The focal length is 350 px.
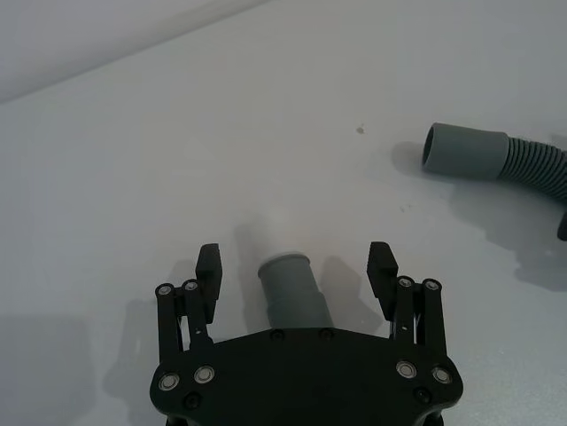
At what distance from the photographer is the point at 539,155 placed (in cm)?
19.6

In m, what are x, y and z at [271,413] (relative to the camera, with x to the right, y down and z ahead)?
(-0.003, 0.051, 0.088)

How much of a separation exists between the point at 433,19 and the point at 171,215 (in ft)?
0.99

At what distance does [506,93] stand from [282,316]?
0.846ft

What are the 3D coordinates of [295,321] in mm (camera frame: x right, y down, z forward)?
(5, 46, 148)

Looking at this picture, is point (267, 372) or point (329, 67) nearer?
point (267, 372)

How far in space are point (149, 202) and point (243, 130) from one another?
7.6cm

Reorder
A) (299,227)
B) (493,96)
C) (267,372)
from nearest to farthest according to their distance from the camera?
(267,372) < (299,227) < (493,96)

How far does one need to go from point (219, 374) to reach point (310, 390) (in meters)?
0.03

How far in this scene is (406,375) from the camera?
0.322 ft

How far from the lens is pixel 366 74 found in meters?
0.27

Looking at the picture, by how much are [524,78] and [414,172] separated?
0.513 feet

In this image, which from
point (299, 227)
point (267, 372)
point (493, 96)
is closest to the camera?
point (267, 372)

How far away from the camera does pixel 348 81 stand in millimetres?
265

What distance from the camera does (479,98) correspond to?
26.9 centimetres

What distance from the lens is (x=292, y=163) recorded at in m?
0.22

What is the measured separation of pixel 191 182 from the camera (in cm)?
20.8

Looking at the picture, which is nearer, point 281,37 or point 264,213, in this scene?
point 264,213

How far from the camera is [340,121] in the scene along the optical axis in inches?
9.51

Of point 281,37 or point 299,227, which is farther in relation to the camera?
point 281,37

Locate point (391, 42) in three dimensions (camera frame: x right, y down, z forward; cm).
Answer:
(9.3, -14.8, 29.7)

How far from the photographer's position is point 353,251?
191 mm

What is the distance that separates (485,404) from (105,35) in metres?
0.34
